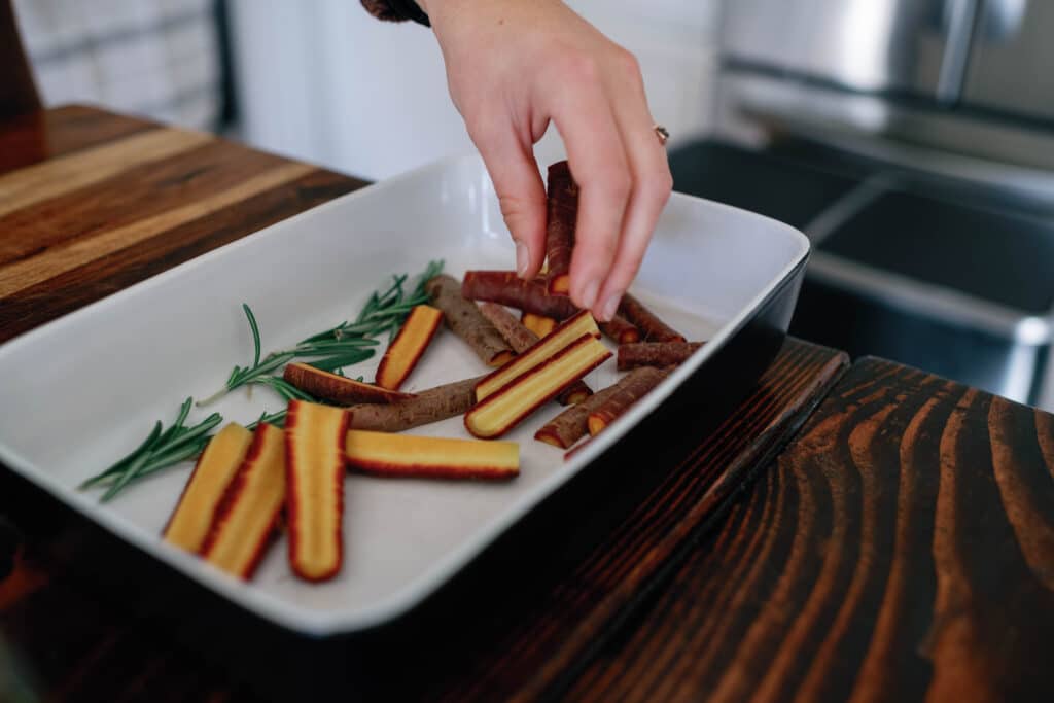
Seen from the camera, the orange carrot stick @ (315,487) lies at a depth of 0.428 m.
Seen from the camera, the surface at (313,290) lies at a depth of 0.571 m.
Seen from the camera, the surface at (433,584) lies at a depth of 0.365 m.
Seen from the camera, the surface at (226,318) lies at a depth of 0.533 m.
